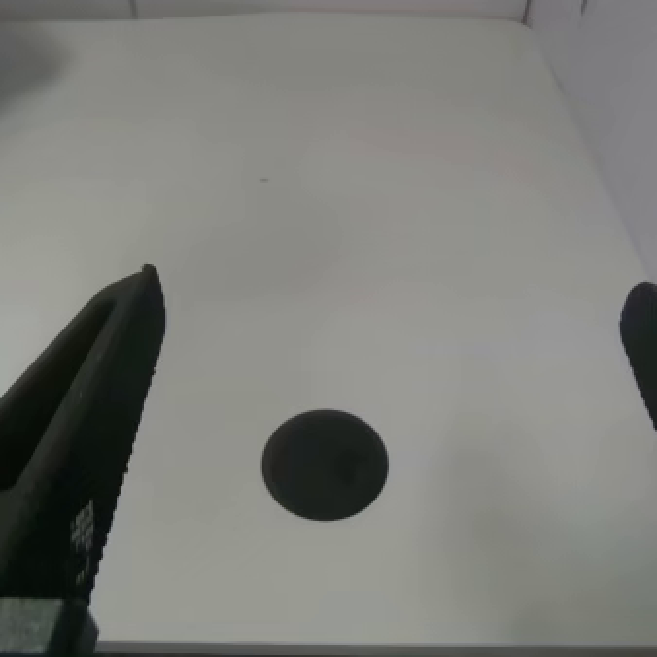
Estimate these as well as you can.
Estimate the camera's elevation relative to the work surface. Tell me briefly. The camera is at 10.2 in.
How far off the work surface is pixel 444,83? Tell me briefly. Its height is 0.0 in.
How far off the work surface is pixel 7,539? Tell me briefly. It's 7.5 in up.
